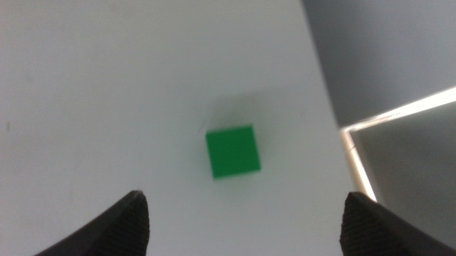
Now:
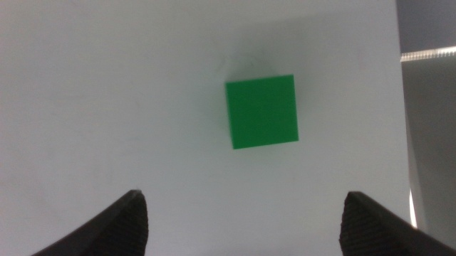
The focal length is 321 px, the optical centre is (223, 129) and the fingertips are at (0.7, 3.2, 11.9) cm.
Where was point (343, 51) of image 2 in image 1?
[289, 112]
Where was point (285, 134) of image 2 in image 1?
[251, 165]
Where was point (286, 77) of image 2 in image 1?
[247, 127]
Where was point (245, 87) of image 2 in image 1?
[220, 137]
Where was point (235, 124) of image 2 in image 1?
[214, 160]
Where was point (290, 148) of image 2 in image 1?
[257, 179]
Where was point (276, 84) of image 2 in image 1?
[242, 133]
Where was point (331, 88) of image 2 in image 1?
[285, 137]
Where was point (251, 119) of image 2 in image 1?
[225, 156]
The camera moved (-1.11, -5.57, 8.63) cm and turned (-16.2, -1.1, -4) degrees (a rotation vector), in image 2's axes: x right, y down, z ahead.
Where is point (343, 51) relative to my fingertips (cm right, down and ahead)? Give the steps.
Same point in image 1: (289, 112)
Lens distortion: small
With the camera's turn undone = (289, 112) rotated by (16.2, 1.1, 4) degrees = (304, 22)
Parallax in x = 304 - 343 = -39 px
Pixels from centre = 304 - 223 = 81 px
Depth = (focal length * move right - pixels from centre * move ahead) / parallax = (321 * (-1.11) - 81 * 8.63) / (-39) = (-356.31 - 699.03) / (-39) = -1055.34 / (-39) = 27.1 cm
Right of the camera = (x - centre x) * depth / focal length = (343 - 223) * 27.1 / 321 = 10.1 cm
Down from the camera = (y - centre y) * depth / focal length = (51 - 129) * 27.1 / 321 = -6.6 cm
Offset = (right, down, depth) - fingertips = (10.1, -6.6, 27.1) - (0.7, 3.2, 11.9) = (9.4, -9.8, 15.2) cm
Between the fingers? no
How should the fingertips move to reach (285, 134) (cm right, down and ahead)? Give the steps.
Same point in image 1: (251, 165)
Lens distortion: small
With the camera's turn undone = (251, 165) rotated by (16.2, 1.1, 4) degrees = (258, 76)
Parallax in y = 76 - 134 = -58 px
Pixels from centre = 76 - 129 = -53 px
Depth = (focal length * move down - pixels from centre * move ahead) / parallax = (321 * (-5.57) - (-53) * 8.63) / (-58) = (-1787.97 - (-457.39)) / (-58) = -1330.58 / (-58) = 22.9 cm
Right of the camera = (x - centre x) * depth / focal length = (285 - 223) * 22.9 / 321 = 4.4 cm
Down from the camera = (y - centre y) * depth / focal length = (134 - 129) * 22.9 / 321 = 0.4 cm
Offset = (right, down, depth) - fingertips = (4.4, 0.4, 22.9) - (0.7, 3.2, 11.9) = (3.7, -2.8, 11.0) cm
Between the fingers? no
